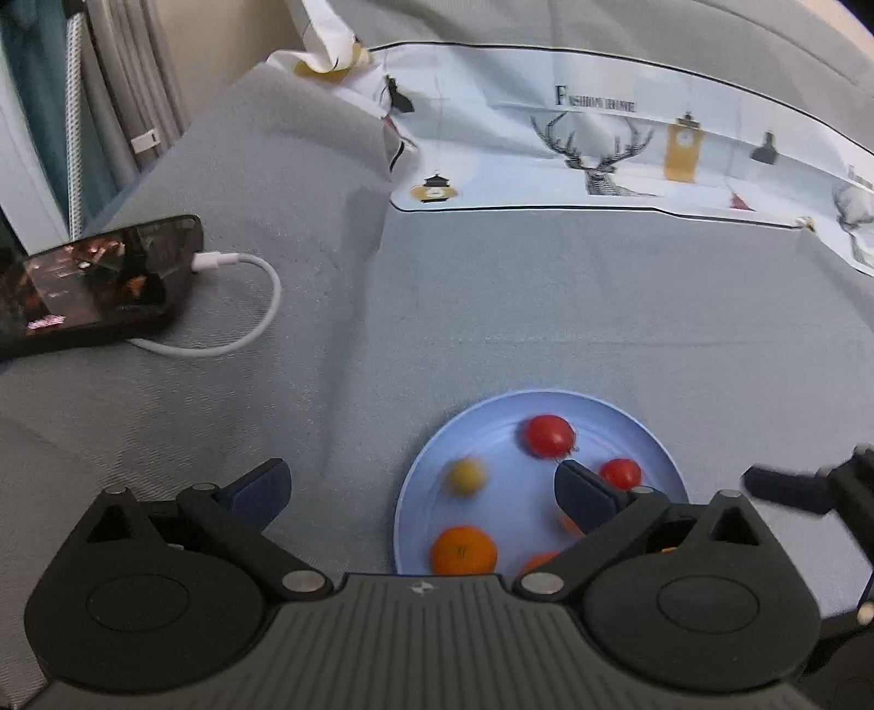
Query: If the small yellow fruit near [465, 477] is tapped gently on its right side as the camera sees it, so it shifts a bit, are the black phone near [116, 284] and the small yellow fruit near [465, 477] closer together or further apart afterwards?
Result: Closer together.
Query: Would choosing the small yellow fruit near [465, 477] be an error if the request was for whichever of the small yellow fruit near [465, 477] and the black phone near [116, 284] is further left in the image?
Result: Yes.
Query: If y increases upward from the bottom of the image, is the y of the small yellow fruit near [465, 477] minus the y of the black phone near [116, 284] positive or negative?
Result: Negative.
